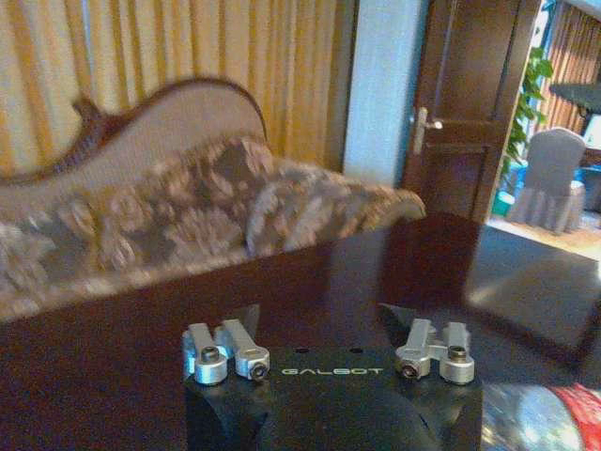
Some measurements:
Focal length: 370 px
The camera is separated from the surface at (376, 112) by 2.19 m.
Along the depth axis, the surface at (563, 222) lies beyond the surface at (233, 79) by 0.89 m.
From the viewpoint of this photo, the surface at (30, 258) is 1.13 m away.
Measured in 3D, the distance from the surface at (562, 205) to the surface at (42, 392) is 3.68 m.
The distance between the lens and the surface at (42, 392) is 0.30 m.
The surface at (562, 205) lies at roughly 3.08 m from the camera.
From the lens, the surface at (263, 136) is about 1.83 m away.
